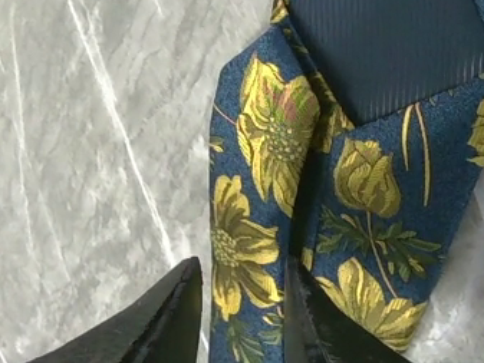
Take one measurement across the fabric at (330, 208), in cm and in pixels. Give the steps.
True span ≈ 7.2 cm
Opposite edges: (210, 159), (444, 255)
Span in the image = sqrt((444 - 210)^2 + (255 - 159)^2) = 253 px
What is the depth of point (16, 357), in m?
0.32
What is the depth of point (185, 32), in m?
0.18
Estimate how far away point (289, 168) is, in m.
0.15
